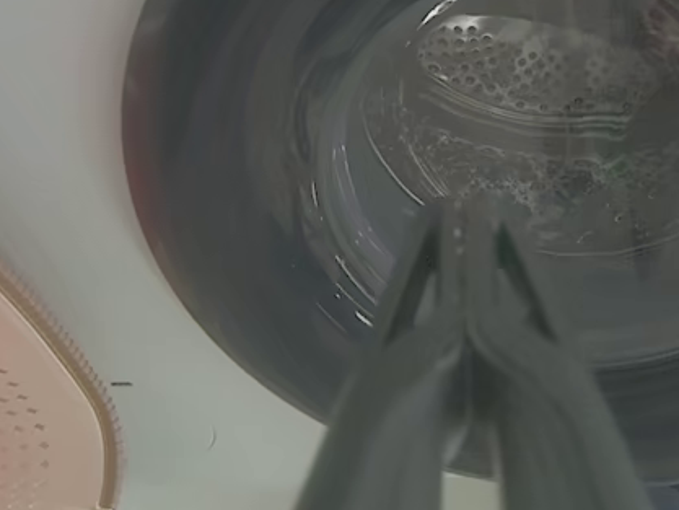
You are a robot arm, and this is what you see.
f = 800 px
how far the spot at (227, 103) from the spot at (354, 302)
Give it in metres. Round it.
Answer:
About 0.15 metres.
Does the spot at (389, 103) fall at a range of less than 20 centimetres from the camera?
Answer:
Nope.
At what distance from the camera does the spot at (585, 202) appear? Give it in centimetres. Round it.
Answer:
About 48 centimetres.
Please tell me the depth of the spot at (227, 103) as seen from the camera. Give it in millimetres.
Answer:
About 420 millimetres.
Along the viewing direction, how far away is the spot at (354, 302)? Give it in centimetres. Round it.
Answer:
About 51 centimetres.
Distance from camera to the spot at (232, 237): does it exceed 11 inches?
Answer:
Yep.
